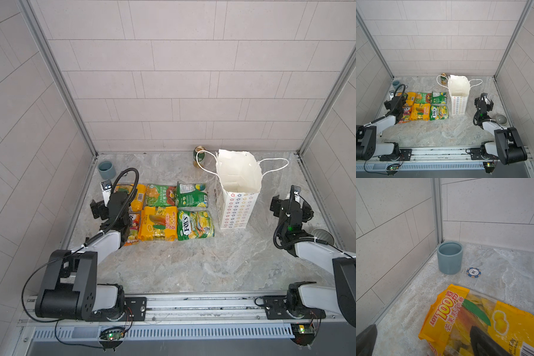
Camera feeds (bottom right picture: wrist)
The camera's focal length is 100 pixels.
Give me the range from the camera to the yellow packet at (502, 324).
18.3 centimetres, roughly.
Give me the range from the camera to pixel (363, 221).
18.6 centimetres, roughly.
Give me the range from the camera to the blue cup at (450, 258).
29.5 centimetres, roughly.
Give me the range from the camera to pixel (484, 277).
32.4 centimetres, roughly.
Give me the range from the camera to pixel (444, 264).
31.6 centimetres, roughly.
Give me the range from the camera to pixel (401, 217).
27.3 centimetres, roughly.
